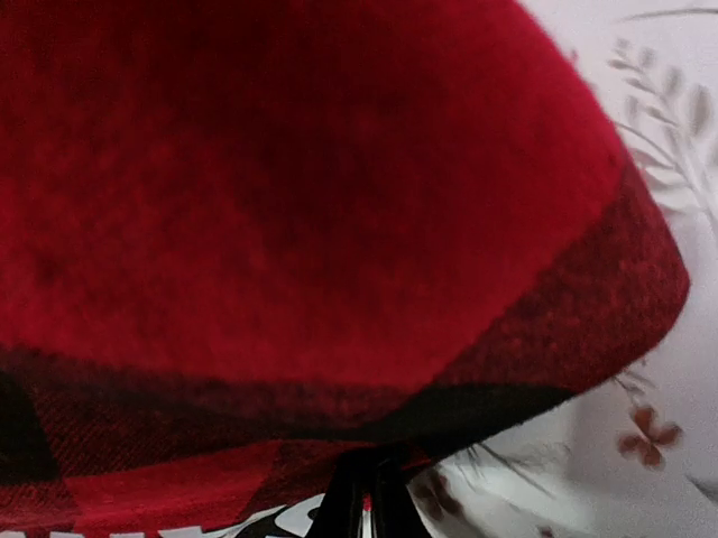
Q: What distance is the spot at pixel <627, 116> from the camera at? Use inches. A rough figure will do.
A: 2 inches
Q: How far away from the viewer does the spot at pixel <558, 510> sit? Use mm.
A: 62 millimetres
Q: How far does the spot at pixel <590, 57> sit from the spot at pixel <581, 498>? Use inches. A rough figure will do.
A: 4 inches
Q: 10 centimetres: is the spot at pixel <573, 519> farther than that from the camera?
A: no
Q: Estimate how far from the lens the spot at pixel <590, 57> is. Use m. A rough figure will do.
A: 0.06 metres
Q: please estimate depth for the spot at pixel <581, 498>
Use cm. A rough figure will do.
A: 6 centimetres
